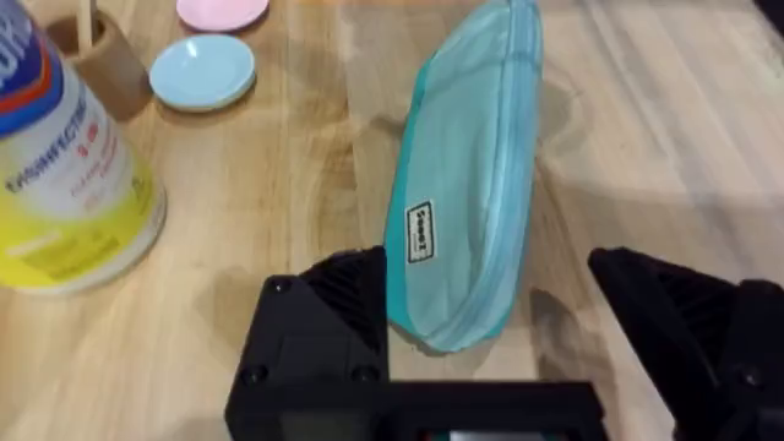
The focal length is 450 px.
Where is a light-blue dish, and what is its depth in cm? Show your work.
Pixel: (202, 72)
Edge pixels: (151, 72), (254, 72)
Apparent size = 254 - 151 = 103 px
True size ≈ 7.8 cm
Depth = focal length · true size / apparent size = 450 · 7.8 / 103 = 34.1 cm
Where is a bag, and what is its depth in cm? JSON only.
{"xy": [461, 191], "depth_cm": 21.9}
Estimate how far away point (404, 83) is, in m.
0.357
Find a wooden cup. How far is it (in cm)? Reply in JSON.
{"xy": [107, 65], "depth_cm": 30.2}
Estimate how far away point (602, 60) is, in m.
0.372
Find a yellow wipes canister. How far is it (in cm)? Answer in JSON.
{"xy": [82, 197], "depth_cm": 22.2}
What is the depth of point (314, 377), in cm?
10.5
